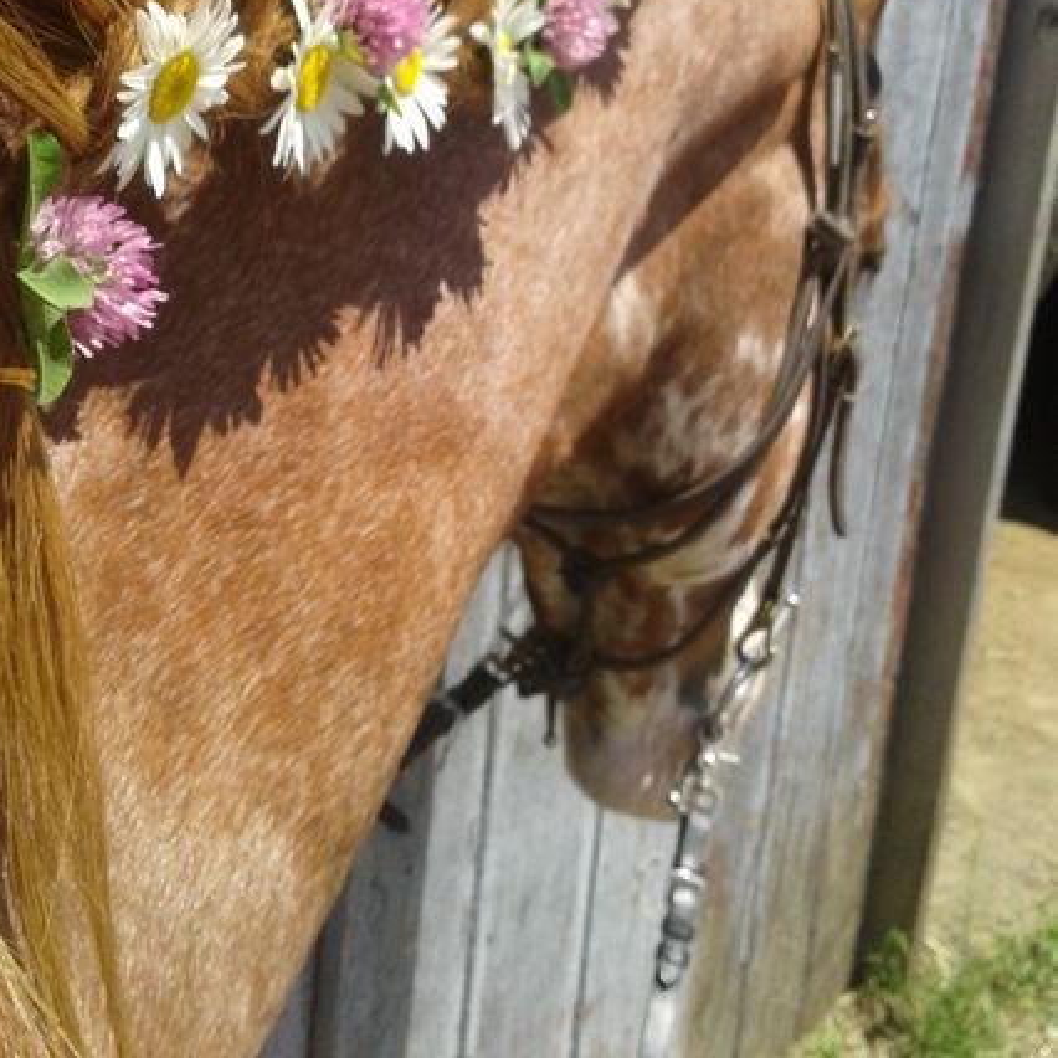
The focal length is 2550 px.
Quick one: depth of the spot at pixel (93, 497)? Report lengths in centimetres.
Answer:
57.0 cm.
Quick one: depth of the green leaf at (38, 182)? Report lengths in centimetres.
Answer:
52.9 cm.
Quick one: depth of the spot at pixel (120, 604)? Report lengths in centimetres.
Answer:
57.9 cm.
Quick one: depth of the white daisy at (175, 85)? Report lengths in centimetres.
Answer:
55.1 cm.
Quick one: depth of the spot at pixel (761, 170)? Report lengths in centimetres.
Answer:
81.6 cm.
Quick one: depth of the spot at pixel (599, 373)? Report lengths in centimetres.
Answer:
77.1 cm.
